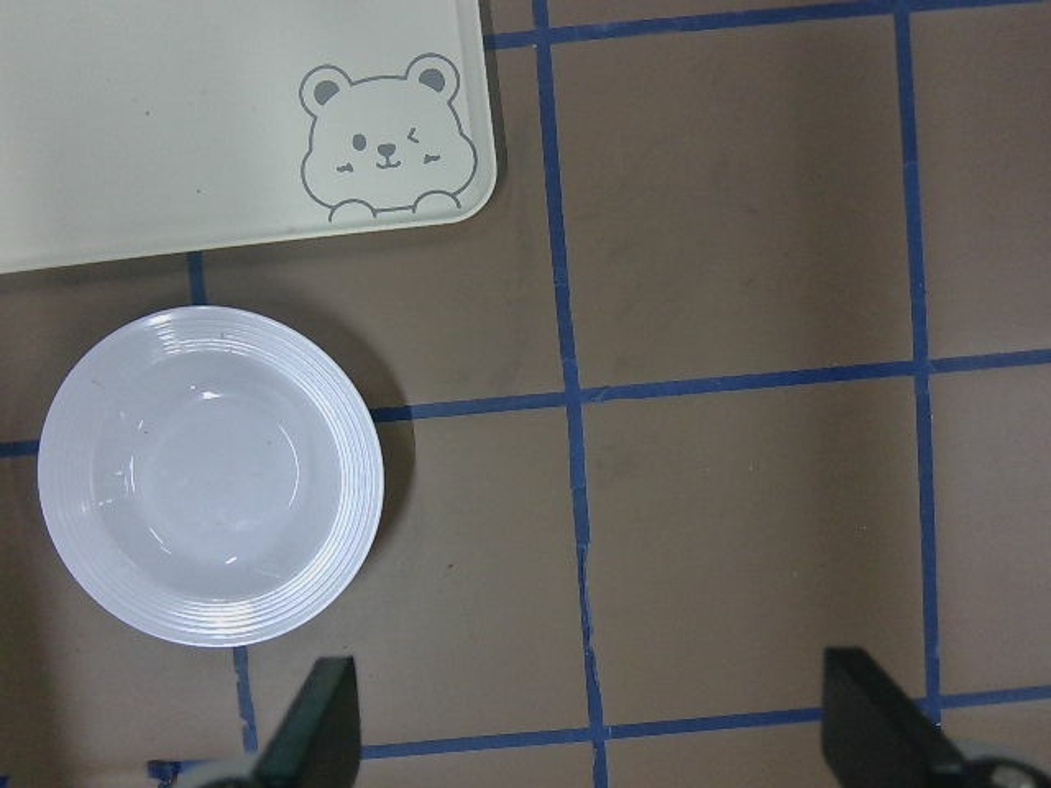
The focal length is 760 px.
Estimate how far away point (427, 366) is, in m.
0.52
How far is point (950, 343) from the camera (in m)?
0.52
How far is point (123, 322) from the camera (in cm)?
51.2
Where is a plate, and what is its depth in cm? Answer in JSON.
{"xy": [209, 471], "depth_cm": 51.6}
